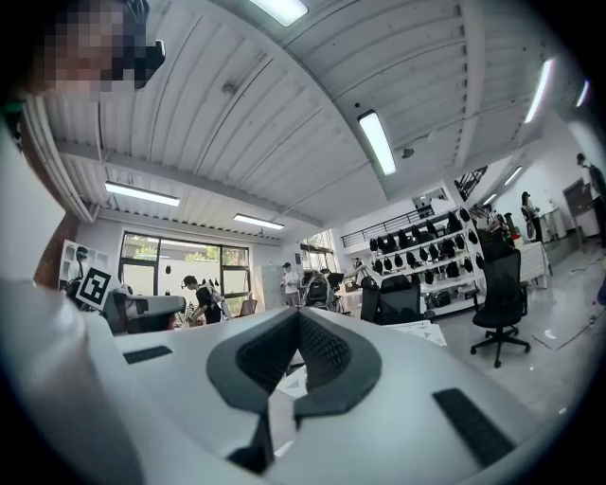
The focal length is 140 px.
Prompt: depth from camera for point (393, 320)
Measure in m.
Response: 1.30 meters

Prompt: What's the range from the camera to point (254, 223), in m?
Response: 2.90 meters

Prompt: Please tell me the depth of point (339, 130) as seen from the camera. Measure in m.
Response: 1.56 meters

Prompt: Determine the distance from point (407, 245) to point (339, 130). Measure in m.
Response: 2.34 meters

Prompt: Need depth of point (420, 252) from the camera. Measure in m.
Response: 2.17 meters

